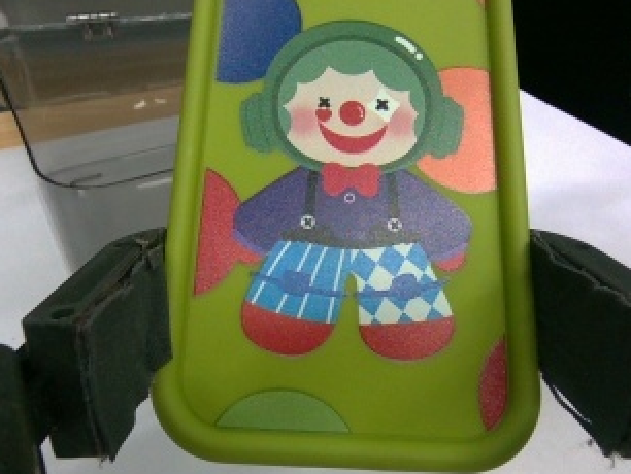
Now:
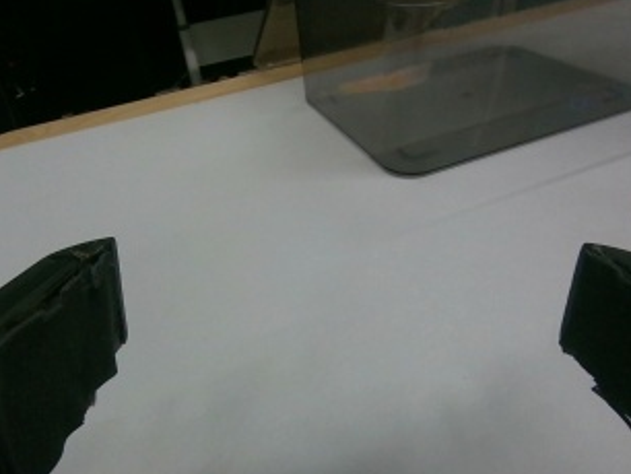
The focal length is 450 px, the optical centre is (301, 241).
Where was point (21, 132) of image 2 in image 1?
out of view
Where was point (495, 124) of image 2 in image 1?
hidden
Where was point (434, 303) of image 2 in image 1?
out of view
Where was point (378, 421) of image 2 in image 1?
out of view
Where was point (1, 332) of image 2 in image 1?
on the gripper
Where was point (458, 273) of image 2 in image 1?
out of view
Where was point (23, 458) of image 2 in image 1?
on the gripper
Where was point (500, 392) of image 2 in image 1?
out of view
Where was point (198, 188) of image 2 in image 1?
out of view
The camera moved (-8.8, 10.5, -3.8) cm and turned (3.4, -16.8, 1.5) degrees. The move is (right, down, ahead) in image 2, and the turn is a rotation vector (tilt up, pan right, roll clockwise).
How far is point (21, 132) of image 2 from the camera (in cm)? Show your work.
In image 1: out of view, so can't triangulate
Depth by eye ≈ 44.0 cm
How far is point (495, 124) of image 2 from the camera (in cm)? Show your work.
In image 1: hidden, so can't triangulate
Depth by eye ≈ 27.4 cm
